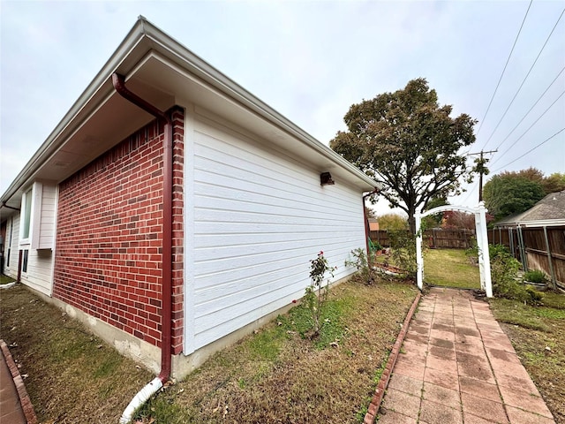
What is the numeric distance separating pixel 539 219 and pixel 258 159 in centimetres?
1191

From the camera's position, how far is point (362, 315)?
11.8ft

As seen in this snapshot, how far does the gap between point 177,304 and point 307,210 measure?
298 cm

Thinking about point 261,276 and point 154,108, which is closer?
point 154,108

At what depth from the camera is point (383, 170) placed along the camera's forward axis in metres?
13.6

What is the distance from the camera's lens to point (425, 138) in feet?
40.1

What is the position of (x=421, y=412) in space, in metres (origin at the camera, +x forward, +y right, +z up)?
(1.76, 1.13, -1.63)

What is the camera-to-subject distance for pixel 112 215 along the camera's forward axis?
2.93 m

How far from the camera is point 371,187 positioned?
736cm

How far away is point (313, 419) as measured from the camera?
1.64 metres

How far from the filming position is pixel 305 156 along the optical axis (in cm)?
423

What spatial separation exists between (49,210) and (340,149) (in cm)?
1408

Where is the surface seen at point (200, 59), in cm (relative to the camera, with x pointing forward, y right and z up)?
(187, -70, 131)

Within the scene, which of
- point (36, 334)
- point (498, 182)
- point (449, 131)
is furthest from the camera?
point (498, 182)

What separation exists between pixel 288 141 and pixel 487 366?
147 inches

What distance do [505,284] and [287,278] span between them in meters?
4.85

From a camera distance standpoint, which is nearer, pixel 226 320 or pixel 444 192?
pixel 226 320

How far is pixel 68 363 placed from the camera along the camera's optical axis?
8.16ft

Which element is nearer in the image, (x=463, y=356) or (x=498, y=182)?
(x=463, y=356)

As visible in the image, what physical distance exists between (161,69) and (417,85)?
15401mm

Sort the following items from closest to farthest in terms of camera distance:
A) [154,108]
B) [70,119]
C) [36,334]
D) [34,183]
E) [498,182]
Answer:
[154,108] < [70,119] < [36,334] < [34,183] < [498,182]

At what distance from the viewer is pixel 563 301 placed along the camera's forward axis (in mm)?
4332

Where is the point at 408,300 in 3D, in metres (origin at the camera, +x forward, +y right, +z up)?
(4.43, 2.56, -1.81)
